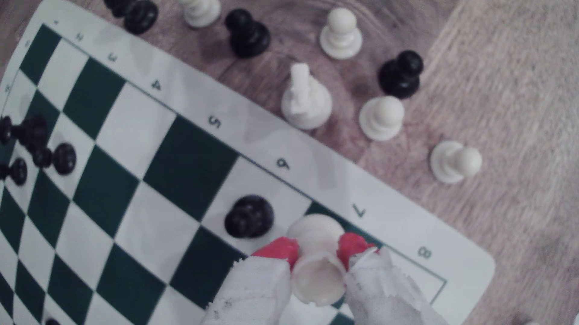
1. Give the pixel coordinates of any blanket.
Not in the image
2. distance camera the spot at pixel (513, 32)
5.9 in
3. How far into the scene is the spot at pixel (373, 57), counting from the camera?
6.2 in
